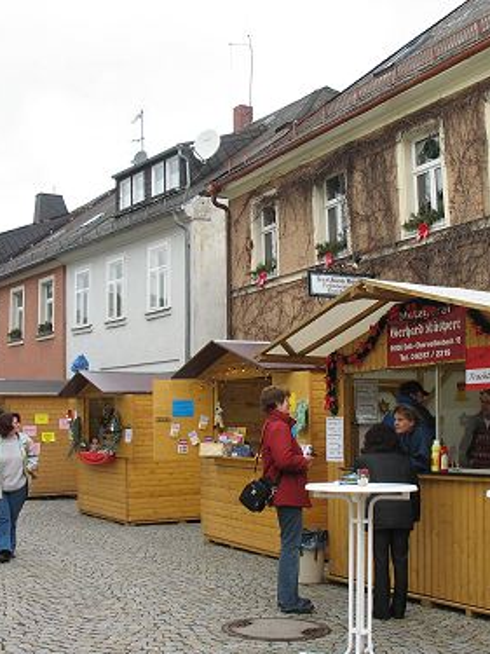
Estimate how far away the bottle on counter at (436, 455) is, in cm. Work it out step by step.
Edge pixels: (436, 438), (435, 472)
Real size ≈ 30.1 cm
Apparent size = √((436 - 435)² + (472 - 438)²) = 34 px
Focal length ≈ 1030 px
Distance from the camera = focal length · real size / apparent size = 1030 · 30.1 / 34 = 911.9 cm
